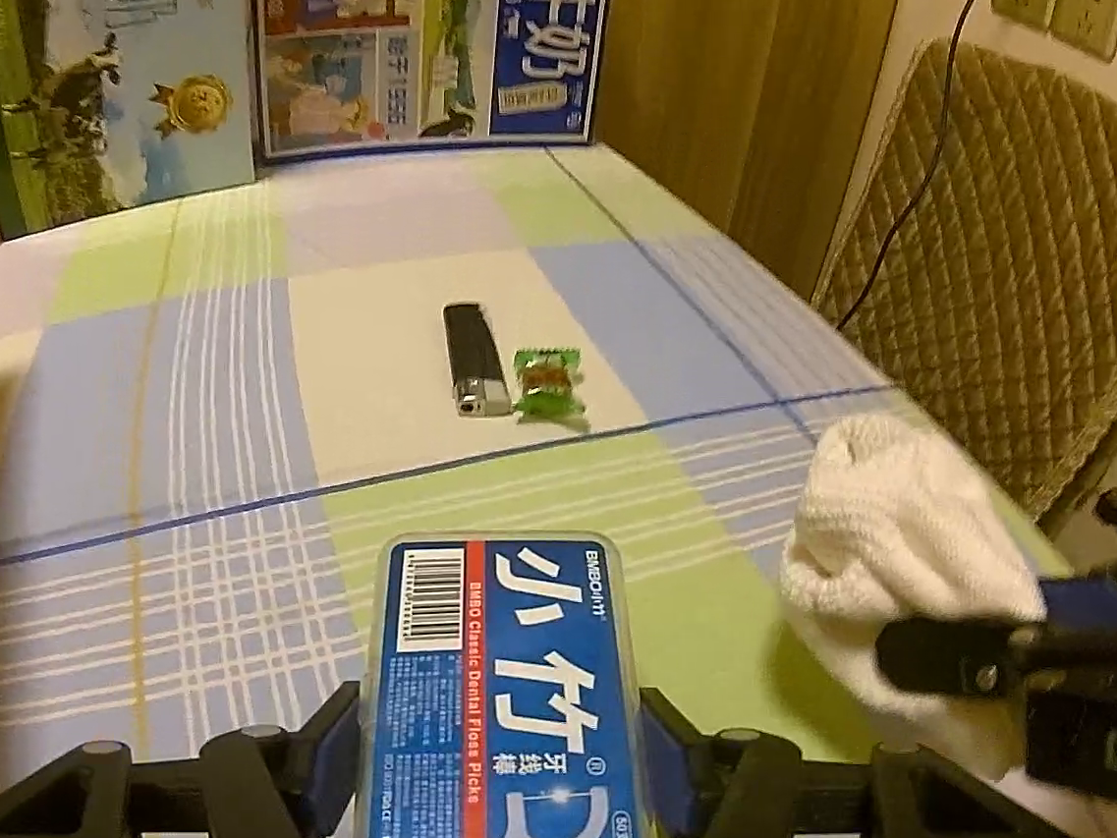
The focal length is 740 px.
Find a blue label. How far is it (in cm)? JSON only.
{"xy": [503, 766], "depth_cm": 12.7}
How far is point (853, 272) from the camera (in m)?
0.803
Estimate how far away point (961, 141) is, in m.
0.612
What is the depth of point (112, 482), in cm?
27.5
